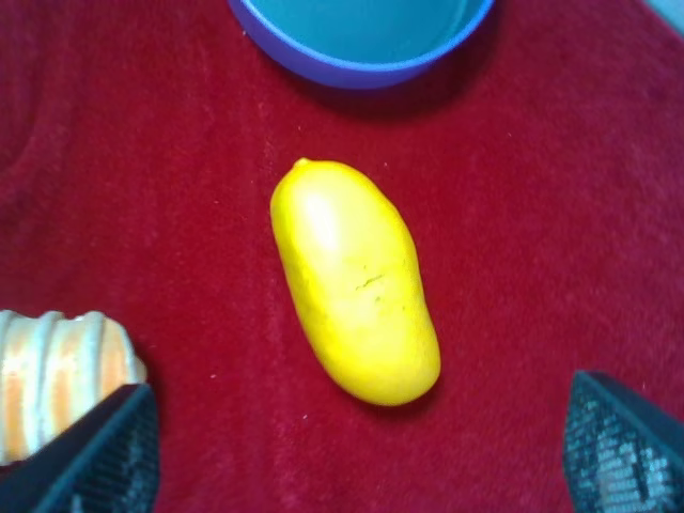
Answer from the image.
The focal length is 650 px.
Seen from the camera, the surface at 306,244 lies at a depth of 27.4 centimeters.
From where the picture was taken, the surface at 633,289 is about 36.3 centimeters away.
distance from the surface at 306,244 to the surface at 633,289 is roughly 19.8 centimeters
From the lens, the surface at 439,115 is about 34.6 centimeters away.
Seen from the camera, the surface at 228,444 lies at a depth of 31.3 centimeters.
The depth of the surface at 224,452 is 31.2 centimeters.
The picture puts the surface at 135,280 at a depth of 30.9 centimeters.
